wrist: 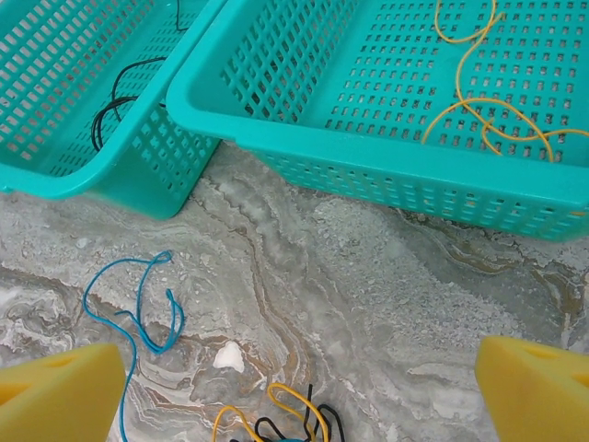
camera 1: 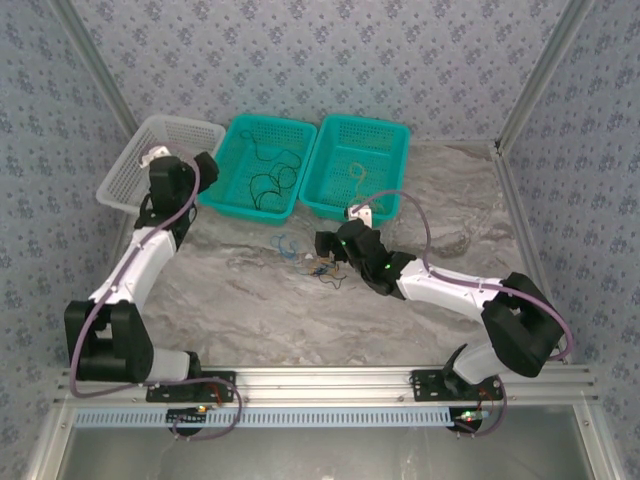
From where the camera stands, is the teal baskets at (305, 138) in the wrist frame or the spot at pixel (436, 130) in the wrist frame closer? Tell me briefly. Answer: Closer: the teal baskets at (305, 138) in the wrist frame
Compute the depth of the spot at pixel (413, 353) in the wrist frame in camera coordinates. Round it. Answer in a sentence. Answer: Its depth is about 20 centimetres.
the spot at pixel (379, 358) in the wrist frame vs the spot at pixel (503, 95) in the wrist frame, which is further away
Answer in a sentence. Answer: The more distant is the spot at pixel (503, 95) in the wrist frame.
